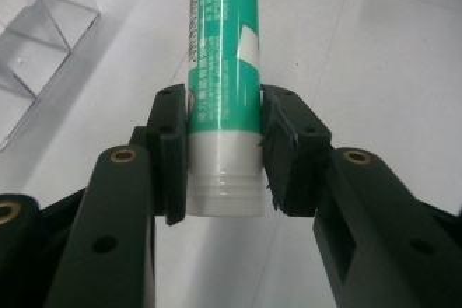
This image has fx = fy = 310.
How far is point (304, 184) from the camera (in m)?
0.081
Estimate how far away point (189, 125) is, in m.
0.091
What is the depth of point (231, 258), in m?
0.156
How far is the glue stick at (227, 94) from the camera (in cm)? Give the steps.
Physical size ≈ 2.1 cm
Opposite edges: (189, 94), (259, 94)
Apparent size = 259 − 189 = 70 px
Distance = focal length × physical size ÷ apparent size = 310 × 2.1 ÷ 70 = 9.3 cm
